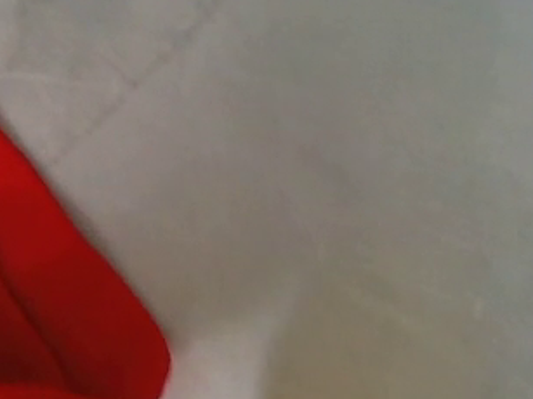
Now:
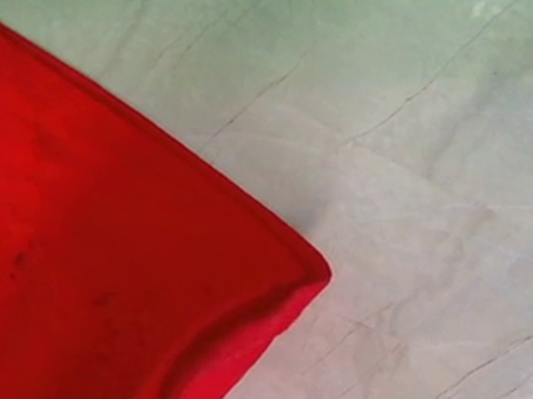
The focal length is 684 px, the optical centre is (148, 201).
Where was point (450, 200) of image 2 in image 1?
out of view
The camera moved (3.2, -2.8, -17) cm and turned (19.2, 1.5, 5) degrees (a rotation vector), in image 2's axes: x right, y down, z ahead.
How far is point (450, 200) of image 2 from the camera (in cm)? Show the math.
Same point in image 1: out of view, so can't triangulate
Depth by eye: about 22.8 cm
